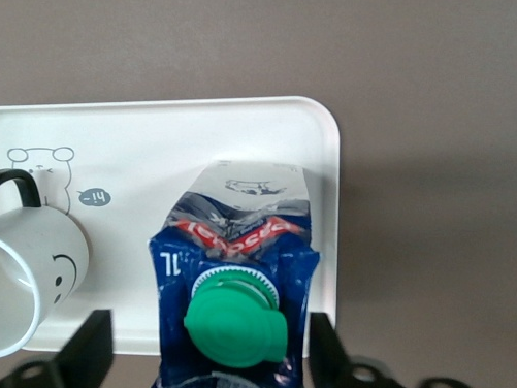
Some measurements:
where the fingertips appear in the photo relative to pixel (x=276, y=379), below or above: above
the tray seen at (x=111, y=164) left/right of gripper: left
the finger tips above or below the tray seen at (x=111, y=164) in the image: below
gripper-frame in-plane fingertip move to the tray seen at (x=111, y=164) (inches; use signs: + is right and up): (-3.7, +2.1)
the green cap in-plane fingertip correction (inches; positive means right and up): (+0.4, +0.5)
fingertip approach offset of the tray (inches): 6.9
